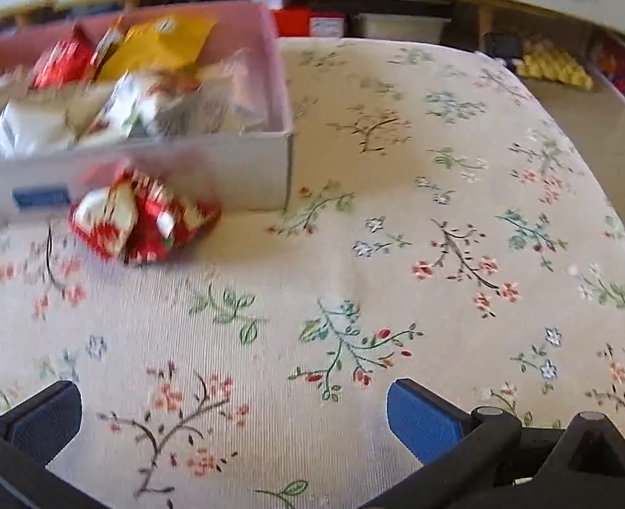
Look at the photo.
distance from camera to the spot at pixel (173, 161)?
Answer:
Approximately 205 mm.
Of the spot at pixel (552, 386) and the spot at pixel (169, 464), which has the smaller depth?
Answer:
The spot at pixel (169, 464).
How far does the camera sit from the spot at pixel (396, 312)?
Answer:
Approximately 200 mm.
